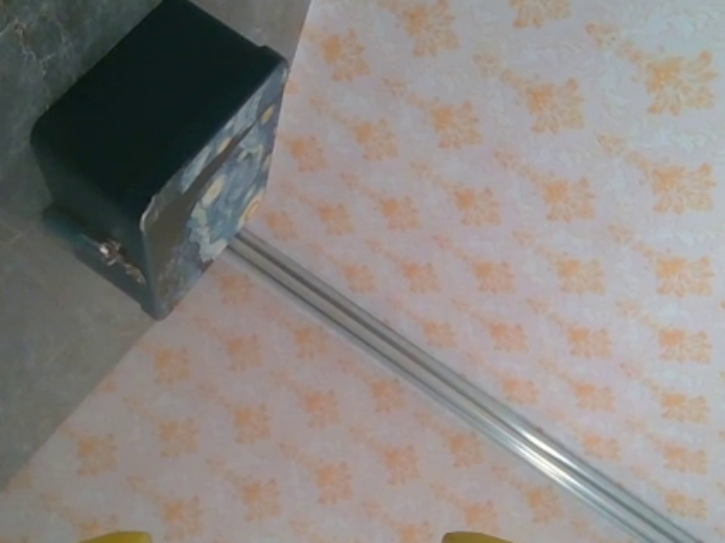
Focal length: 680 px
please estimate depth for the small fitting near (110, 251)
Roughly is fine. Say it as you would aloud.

Thirty-nine centimetres.

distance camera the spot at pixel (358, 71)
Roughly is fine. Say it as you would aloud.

Sixty-six centimetres.

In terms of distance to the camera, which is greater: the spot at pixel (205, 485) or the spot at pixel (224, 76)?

The spot at pixel (205, 485).

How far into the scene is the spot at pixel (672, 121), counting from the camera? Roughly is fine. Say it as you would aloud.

Fifty-six centimetres.

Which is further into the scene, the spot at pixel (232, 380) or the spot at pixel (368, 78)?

The spot at pixel (232, 380).

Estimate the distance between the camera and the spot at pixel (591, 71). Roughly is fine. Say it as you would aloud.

Fifty-six centimetres.

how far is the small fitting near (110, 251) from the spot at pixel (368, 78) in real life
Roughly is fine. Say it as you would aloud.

Thirty-six centimetres.

